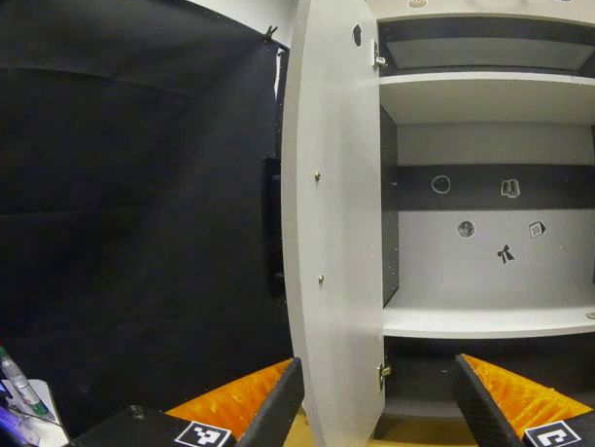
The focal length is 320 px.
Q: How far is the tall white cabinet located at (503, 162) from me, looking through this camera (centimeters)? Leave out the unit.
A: 55.6
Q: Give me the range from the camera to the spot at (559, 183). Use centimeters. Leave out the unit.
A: 49.7
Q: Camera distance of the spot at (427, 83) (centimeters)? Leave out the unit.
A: 41.4
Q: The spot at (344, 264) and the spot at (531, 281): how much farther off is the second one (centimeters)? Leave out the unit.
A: 23.2
